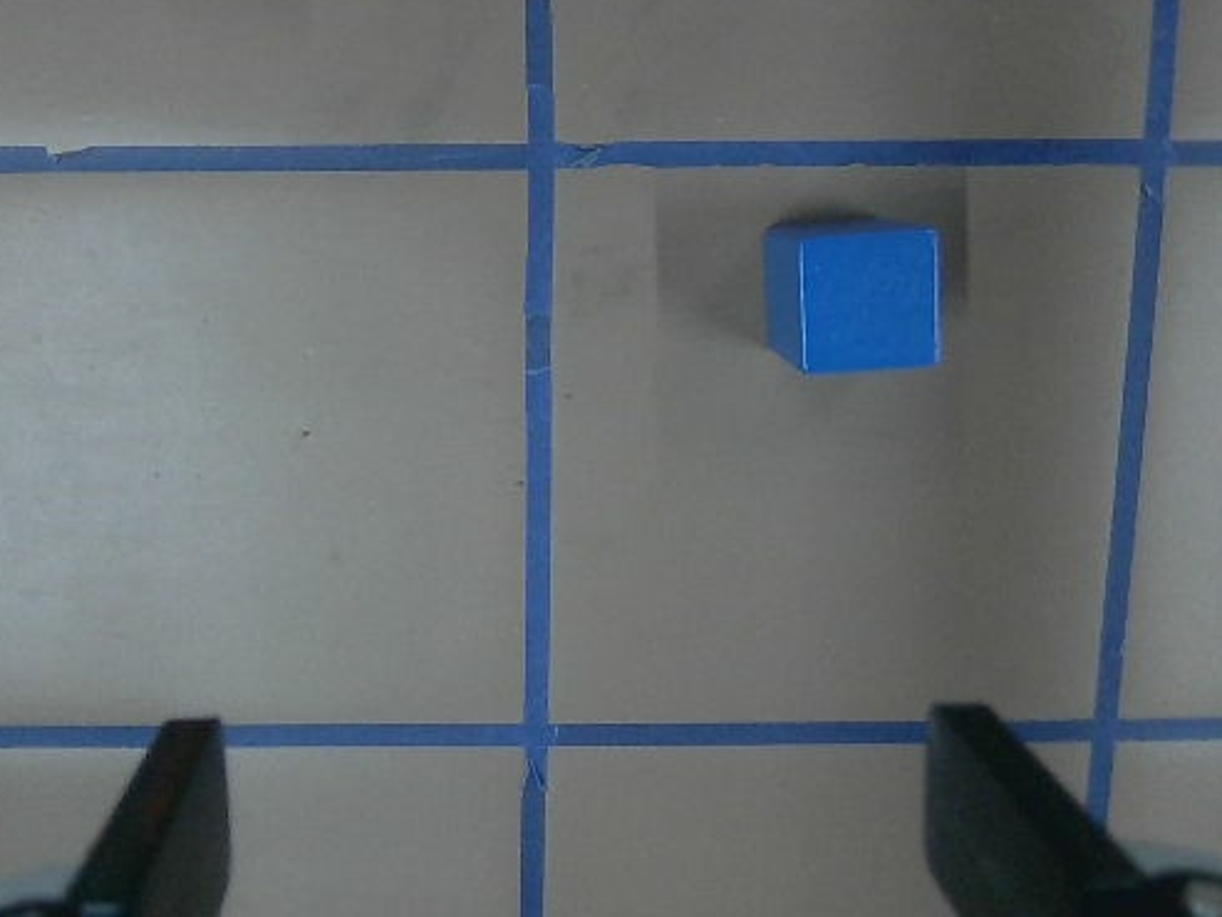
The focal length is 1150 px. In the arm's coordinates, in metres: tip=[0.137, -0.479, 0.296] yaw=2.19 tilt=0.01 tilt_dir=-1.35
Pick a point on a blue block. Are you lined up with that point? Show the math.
Blue block: at (851, 286)
Where the gripper would land: (523, 401)
Error right in the picture: about 0.115 m
Error up in the picture: about 0.047 m
Picture right, in the arm's axes = (cos(yaw), sin(yaw)) = (cos(2.19), sin(2.19)) = (-0.580, 0.814)
Picture up, in the arm's axes = (-sin(yaw), cos(yaw)) = (-0.814, -0.580)
Move = error right * picture right + error up * picture up = 0.115 * (-0.580, 0.814) + 0.047 * (-0.814, -0.580) = (-0.105, 0.066) m
Goal = tip + move = (0.137, -0.479) + (-0.105, 0.066) = (0.032, -0.413) m
Length of the move = sqrt((-0.105)^2 + 0.066^2) = 0.124 m
Lined up (within 0.02 m)? 0.124 >= 0.02, so no
